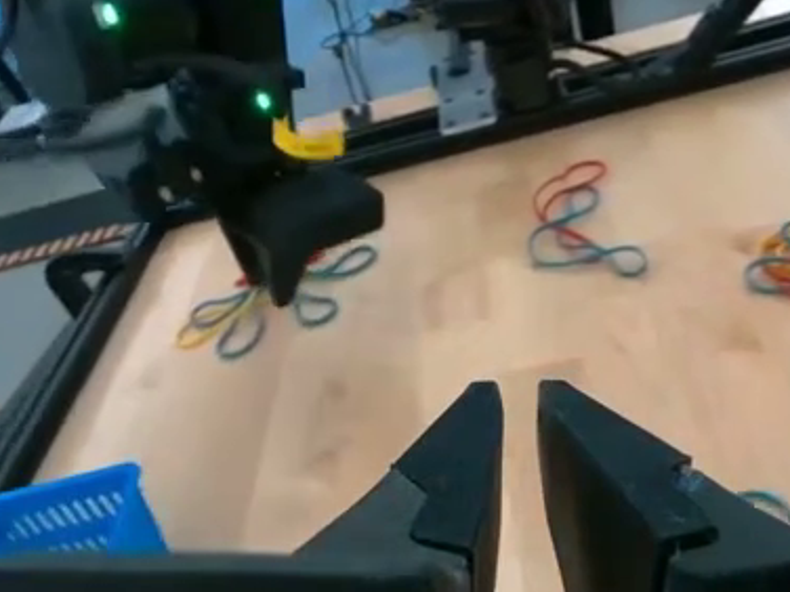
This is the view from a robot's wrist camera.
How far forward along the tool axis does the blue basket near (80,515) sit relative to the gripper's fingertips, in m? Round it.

Only counting the approach direction, the blue basket near (80,515) is forward of the fingertip plane by 0.18 m.

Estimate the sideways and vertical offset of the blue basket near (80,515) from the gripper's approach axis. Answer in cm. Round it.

To line the gripper up with the blue basket near (80,515) in its own frame, it should move 20 cm left and 15 cm down.

